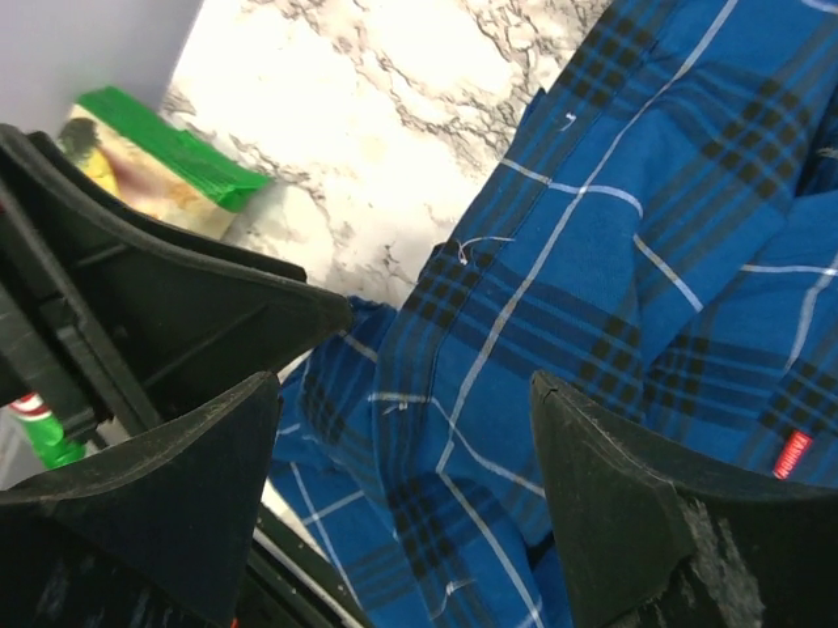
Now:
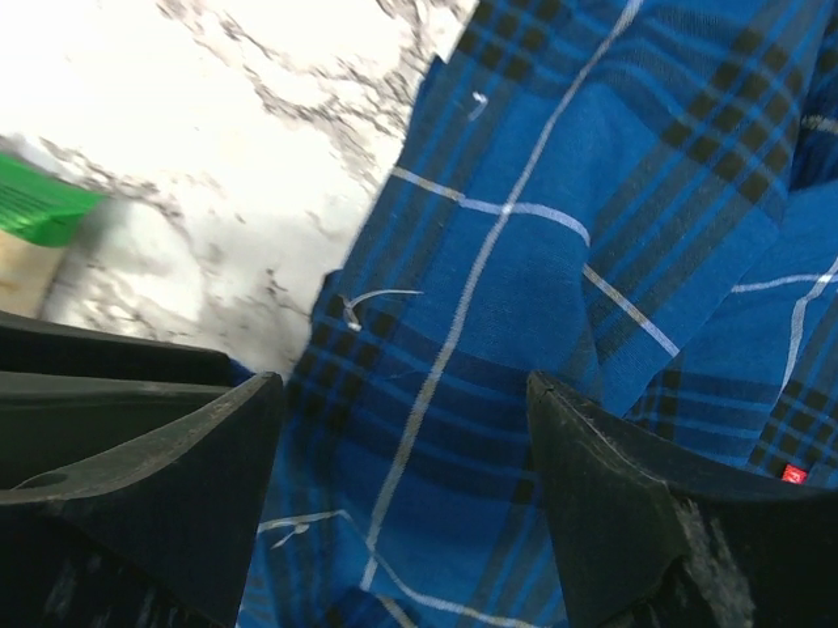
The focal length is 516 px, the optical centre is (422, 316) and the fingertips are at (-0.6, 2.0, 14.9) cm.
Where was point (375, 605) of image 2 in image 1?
[444, 489]
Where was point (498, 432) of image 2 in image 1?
[559, 341]
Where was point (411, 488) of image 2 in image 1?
[491, 371]
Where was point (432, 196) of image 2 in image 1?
[528, 180]
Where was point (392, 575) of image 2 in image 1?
[465, 444]
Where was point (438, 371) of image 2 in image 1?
[520, 293]
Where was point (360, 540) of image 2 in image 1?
[444, 422]
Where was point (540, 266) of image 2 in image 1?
[604, 227]
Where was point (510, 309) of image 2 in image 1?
[579, 256]
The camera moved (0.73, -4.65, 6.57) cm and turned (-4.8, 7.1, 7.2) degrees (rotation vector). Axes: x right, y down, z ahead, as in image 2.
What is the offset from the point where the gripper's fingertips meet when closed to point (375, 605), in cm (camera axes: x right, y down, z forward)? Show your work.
Same point in image 1: (444, 489)
Lens distortion: small
Corrected for the turn = (444, 489) rotated by (4.8, -7.1, -7.2) degrees = (399, 442)
Parallax in y = 442 - 605 = -163 px
Pixels from centre = 442 - 316 = 126 px
Depth = (focal length · move down - pixels from centre · move ahead) / parallax = (516 · (-4.65) - 126 · 6.57) / (-163) = (-2399.4 - 827.82) / (-163) = -3227.22 / (-163) = 19.8 cm
Right of the camera = (x - centre x) · depth / focal length = (375 - 422) · 19.8 / 516 = -1.8 cm
Down from the camera = (y - centre y) · depth / focal length = (605 - 316) · 19.8 / 516 = 11.1 cm
Offset = (right, down, depth) - fingertips = (-1.8, 11.1, 19.8) - (-0.6, 2.0, 14.9) = (-1.2, 9.1, 4.9) cm
Between the fingers? no
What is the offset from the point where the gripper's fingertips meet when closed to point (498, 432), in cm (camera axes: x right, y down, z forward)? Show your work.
Same point in image 1: (559, 341)
Lens distortion: small
Corrected for the turn = (559, 341) rotated by (4.8, -7.1, -7.2) degrees = (492, 285)
Parallax in y = 285 - 432 = -147 px
Pixels from centre = 285 - 316 = -31 px
Depth = (focal length · move down - pixels from centre · move ahead) / parallax = (516 · (-4.65) - (-31) · 6.57) / (-147) = (-2399.4 - (-203.67)) / (-147) = -2195.73 / (-147) = 14.9 cm
Right of the camera = (x - centre x) · depth / focal length = (498 - 422) · 14.9 / 516 = 2.2 cm
Down from the camera = (y - centre y) · depth / focal length = (432 - 316) · 14.9 / 516 = 3.3 cm
Offset = (right, down, depth) - fingertips = (2.2, 3.3, 14.9) - (-0.6, 2.0, 14.9) = (2.8, 1.3, 0.0) cm
Between the fingers? maybe
